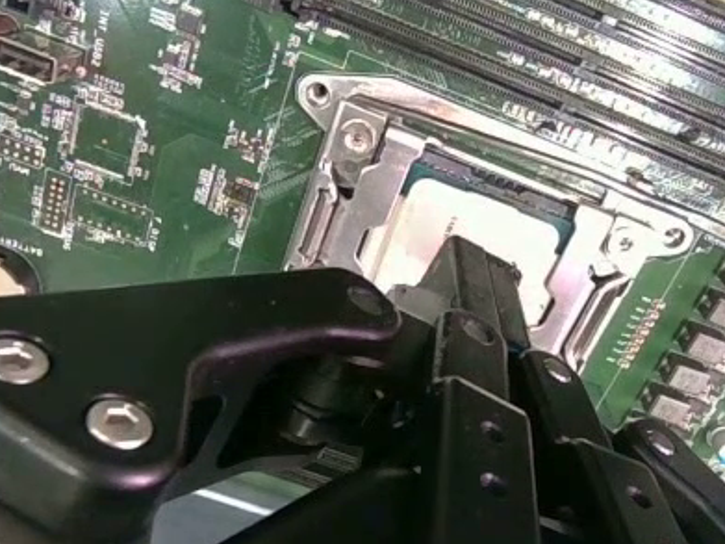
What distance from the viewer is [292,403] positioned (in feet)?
0.356

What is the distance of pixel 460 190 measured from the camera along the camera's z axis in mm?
177

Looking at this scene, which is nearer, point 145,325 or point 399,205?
point 145,325

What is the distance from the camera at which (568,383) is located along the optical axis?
0.126 metres

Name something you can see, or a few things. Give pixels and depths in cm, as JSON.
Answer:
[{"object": "cpu", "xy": [468, 216], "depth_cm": 17.9}]

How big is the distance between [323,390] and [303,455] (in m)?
0.010

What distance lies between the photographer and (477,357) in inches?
4.64

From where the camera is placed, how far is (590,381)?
20.1cm

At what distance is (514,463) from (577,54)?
0.365 feet

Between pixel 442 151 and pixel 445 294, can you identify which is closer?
pixel 445 294

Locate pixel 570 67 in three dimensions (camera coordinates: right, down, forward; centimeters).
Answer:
(4.8, -4.7, 16.8)

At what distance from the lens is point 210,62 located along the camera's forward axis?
0.179 m

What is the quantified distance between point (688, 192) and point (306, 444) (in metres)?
0.121

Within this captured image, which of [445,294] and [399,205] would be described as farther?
[399,205]

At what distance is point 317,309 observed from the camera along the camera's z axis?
107 millimetres

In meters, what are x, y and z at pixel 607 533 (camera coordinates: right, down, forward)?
(0.030, 0.032, 0.086)

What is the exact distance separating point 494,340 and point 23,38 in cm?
12.5

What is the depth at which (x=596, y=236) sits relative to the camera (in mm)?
179
